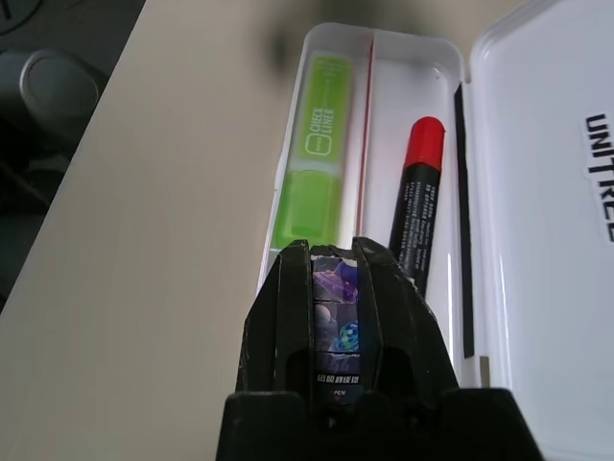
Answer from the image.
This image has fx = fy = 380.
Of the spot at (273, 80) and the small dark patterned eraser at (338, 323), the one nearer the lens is the small dark patterned eraser at (338, 323).
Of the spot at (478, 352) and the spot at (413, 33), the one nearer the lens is the spot at (478, 352).
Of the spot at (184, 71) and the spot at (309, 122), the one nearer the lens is the spot at (309, 122).
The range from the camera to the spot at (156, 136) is 7.3 inches.
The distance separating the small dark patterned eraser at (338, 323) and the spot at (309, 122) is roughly 4.2 inches.
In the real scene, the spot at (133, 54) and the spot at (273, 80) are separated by 3.1 inches, point to point.
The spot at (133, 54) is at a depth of 8.0 inches.
